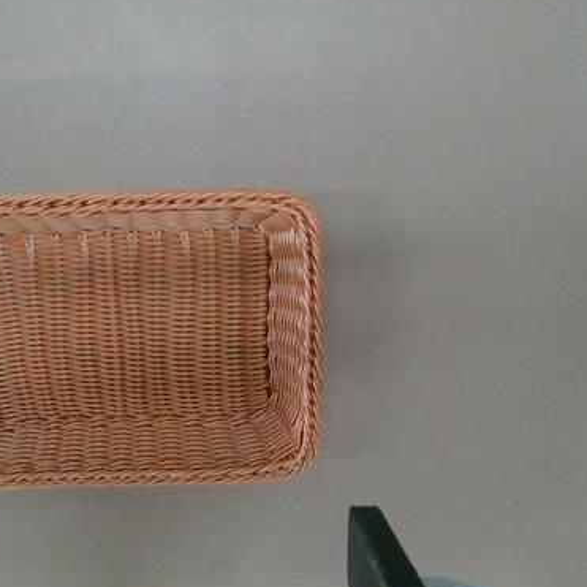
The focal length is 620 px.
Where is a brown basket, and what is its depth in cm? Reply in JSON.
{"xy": [84, 337], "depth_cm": 53.9}
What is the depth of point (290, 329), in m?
0.507
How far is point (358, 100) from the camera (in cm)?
49.8
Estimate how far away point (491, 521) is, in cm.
59.7
